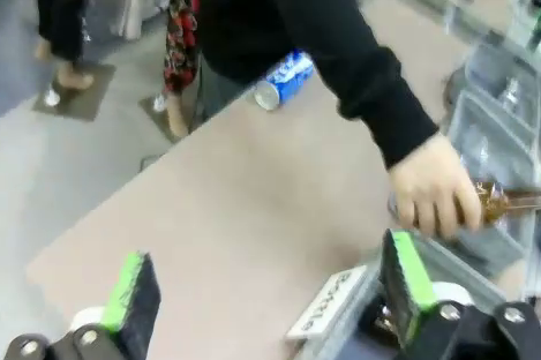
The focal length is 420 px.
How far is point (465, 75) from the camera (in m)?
0.817
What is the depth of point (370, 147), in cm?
71.9
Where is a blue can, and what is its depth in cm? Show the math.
Position in the image: (283, 83)
Endpoints: (274, 70), (295, 94)
Size in pixels = √((295 - 274)² + (94 - 70)²) = 32 px
Physical size ≈ 5.7 cm
Distance from the camera = focal length × physical size / size in pixels = 420 × 5.7 / 32 = 74.8 cm
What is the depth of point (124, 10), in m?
2.149
